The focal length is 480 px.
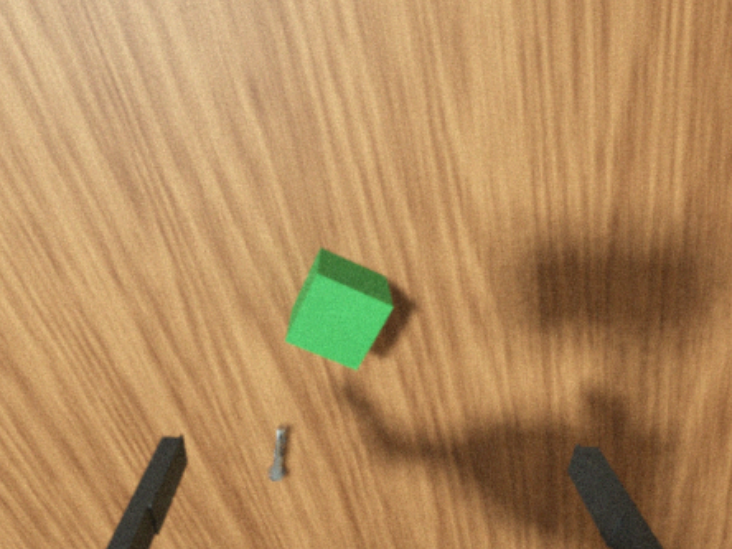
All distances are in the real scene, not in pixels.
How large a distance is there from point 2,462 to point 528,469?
0.941ft

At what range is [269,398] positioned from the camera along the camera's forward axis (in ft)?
0.78

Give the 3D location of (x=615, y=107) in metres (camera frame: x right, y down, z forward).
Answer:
(0.094, -0.062, 0.196)

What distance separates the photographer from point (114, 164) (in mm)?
194

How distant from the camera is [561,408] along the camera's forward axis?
247 millimetres

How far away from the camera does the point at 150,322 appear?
0.22 metres

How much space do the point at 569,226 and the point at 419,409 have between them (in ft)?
0.36

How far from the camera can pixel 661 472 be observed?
0.870 ft

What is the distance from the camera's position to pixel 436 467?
0.26 meters

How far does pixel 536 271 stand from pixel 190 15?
16.9cm

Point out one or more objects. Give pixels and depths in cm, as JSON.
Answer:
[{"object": "bolt", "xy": [279, 455], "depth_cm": 24.2}, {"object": "block", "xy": [338, 309], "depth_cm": 18.6}]

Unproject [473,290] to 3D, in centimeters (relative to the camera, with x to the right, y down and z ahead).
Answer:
(4.8, 0.9, 22.1)

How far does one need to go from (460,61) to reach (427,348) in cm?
12.1

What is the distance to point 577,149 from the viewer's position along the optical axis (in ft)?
0.66

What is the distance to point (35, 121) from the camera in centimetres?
18.7
